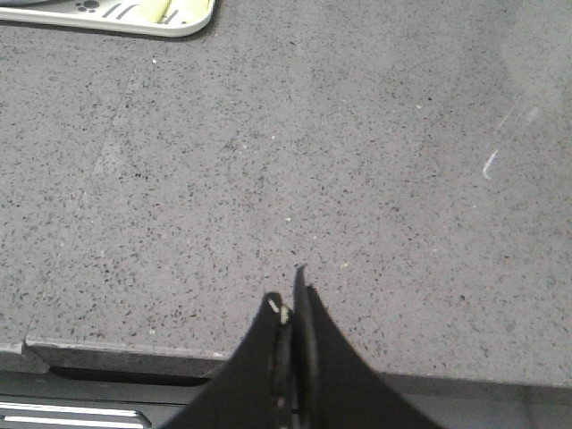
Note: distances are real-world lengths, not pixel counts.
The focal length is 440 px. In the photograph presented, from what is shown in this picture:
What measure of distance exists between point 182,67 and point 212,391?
0.319 m

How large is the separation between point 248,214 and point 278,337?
18.9cm

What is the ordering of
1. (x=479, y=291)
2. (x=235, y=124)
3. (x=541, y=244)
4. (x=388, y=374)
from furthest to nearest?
(x=235, y=124)
(x=541, y=244)
(x=479, y=291)
(x=388, y=374)

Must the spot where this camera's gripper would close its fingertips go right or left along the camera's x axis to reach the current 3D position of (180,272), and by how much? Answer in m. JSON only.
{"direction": "left", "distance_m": 0.061}

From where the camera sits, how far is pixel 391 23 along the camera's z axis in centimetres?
41.5

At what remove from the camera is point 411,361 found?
23.1 cm

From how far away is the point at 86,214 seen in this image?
0.265 metres

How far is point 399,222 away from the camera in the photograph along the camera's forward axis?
28.2cm

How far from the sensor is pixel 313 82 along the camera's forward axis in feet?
1.166

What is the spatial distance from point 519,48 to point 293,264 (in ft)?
1.031

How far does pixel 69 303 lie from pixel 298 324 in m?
0.183

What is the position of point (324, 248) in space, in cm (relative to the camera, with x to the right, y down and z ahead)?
(2.5, 2.7, 26.6)

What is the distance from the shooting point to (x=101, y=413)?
0.233 m

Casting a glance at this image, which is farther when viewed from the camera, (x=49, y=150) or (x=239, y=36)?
(x=239, y=36)

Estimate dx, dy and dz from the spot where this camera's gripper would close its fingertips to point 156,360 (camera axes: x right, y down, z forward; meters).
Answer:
(-0.068, 0.048, 0.110)

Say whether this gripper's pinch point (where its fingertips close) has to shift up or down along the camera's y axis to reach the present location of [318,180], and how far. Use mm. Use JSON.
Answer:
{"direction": "up", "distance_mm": 48}

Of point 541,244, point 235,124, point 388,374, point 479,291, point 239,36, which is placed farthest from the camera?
point 239,36

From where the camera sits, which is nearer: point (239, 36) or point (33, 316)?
point (33, 316)

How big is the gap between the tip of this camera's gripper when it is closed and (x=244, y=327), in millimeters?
124

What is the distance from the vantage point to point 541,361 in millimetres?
237

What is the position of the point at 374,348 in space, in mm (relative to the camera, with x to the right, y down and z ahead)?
(48, 76, 233)

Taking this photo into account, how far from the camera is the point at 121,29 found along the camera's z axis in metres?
0.363

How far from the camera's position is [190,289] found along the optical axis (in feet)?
0.799

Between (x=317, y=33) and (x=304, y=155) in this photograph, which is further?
(x=317, y=33)

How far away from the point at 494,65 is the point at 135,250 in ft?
1.104

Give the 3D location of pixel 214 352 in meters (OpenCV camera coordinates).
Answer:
(-0.035, 0.076, 0.225)

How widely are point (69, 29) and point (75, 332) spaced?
0.259m
